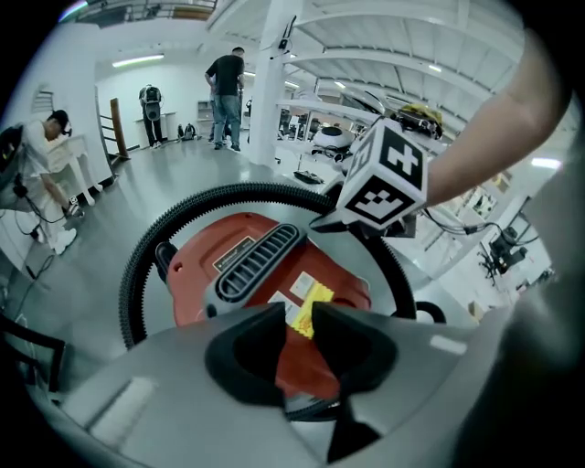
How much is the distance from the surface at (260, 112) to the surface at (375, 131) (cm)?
158.0 centimetres
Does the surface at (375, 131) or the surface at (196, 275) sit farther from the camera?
The surface at (196, 275)
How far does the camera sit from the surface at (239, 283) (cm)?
10.1 centimetres
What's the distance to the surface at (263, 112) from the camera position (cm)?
111.6 centimetres
